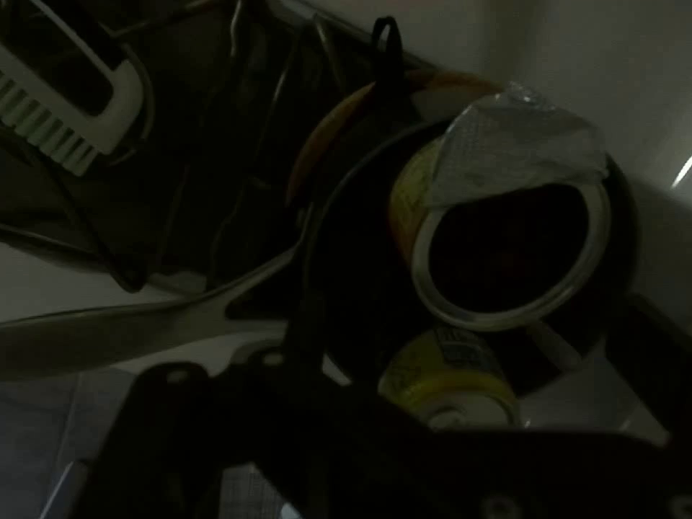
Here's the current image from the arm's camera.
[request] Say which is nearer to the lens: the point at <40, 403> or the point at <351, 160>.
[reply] point at <351, 160>
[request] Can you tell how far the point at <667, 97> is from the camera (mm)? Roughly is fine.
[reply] 368
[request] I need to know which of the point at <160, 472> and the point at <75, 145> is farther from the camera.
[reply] point at <75, 145>
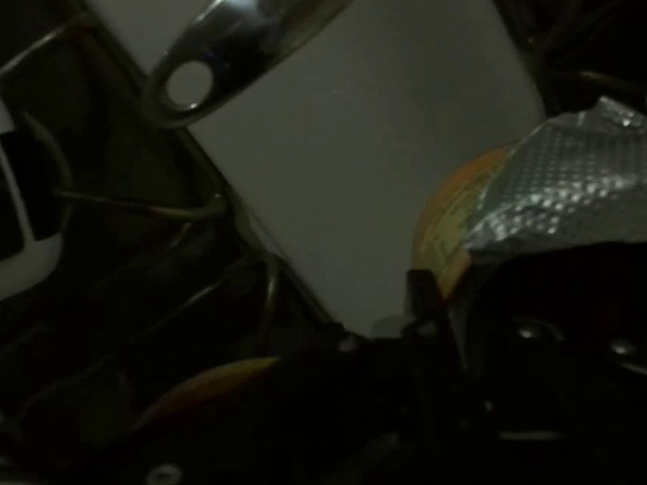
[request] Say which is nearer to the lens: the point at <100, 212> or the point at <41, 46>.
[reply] point at <41, 46>
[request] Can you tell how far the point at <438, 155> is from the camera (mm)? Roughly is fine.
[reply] 316
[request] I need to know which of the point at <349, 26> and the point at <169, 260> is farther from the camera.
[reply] point at <169, 260>
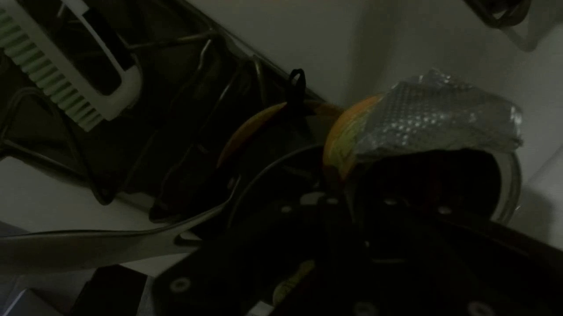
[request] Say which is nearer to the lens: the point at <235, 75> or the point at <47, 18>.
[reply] point at <47, 18>
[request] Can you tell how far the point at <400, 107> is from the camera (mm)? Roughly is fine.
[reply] 130
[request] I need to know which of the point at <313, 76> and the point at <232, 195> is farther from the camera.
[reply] point at <313, 76>
